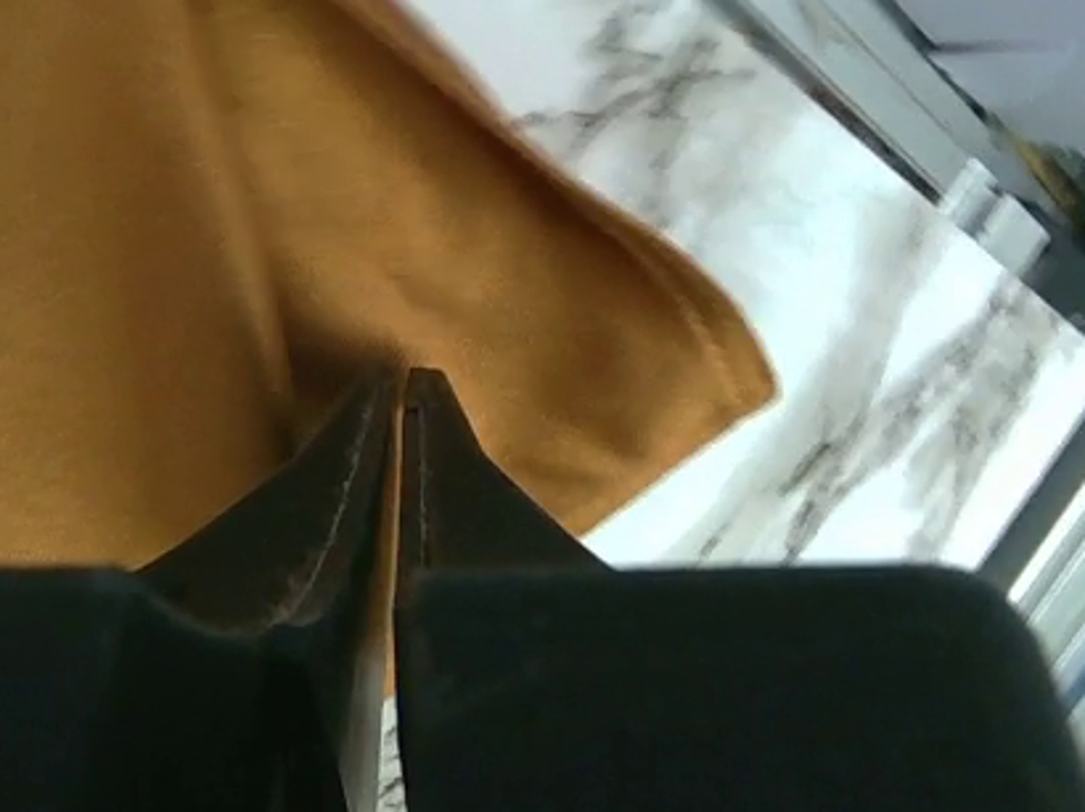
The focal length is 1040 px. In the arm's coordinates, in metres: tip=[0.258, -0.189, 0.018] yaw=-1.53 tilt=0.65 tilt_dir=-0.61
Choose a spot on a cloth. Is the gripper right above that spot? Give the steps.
Cloth: at (27, 167)
Where the gripper would land: (383, 376)
Offset right in the image ≈ -0.044 m
Offset up in the image ≈ 0.039 m
Image right, in the arm's axes = (cos(yaw), sin(yaw)) = (cos(-1.53), sin(-1.53)) = (0.041, -0.999)
Image up, in the arm's axes = (-sin(yaw), cos(yaw)) = (0.999, 0.041)
Move = offset right × image right + offset up × image up = -0.044 × (0.041, -0.999) + 0.039 × (0.999, 0.041) = (0.037, 0.046) m
Goal = tip + move = (0.258, -0.189) + (0.037, 0.046) = (0.295, -0.143) m
Distance to move = √(0.037² + 0.046²) = 0.059 m
Lined up (within 0.02 m)? 0.059 ≥ 0.02, so no
